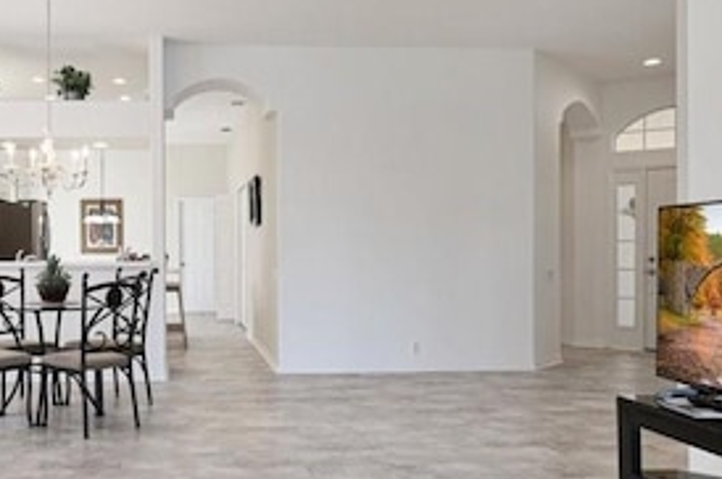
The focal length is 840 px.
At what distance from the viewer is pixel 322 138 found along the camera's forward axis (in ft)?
26.1

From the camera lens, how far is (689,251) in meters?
2.95

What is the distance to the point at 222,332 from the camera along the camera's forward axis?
1154cm

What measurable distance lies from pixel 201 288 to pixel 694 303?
1168cm

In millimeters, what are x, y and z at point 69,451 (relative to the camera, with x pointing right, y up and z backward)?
(-1581, -1152, -4292)

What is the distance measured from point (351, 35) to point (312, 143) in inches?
39.4

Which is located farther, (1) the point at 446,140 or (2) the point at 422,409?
(1) the point at 446,140

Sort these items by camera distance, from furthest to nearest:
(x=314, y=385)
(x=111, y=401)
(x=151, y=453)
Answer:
(x=314, y=385) > (x=111, y=401) > (x=151, y=453)

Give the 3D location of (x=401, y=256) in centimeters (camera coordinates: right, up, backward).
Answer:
(34, -18, -807)

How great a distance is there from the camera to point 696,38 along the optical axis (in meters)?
3.85

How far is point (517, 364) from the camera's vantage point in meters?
8.22

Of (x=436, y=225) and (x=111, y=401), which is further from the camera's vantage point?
(x=436, y=225)

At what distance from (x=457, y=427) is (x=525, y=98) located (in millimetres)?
4049

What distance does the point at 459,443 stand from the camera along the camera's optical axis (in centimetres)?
486

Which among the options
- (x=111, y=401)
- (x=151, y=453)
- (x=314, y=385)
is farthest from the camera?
(x=314, y=385)

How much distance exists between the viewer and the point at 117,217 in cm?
1223

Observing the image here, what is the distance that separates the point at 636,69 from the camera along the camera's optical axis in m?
9.57

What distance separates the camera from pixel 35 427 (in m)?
4.88

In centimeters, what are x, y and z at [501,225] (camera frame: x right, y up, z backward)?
(126, 10, -828)

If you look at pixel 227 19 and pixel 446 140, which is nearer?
pixel 227 19

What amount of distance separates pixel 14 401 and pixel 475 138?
4.83 meters

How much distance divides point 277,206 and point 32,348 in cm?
312

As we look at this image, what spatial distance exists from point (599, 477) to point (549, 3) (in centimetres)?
405
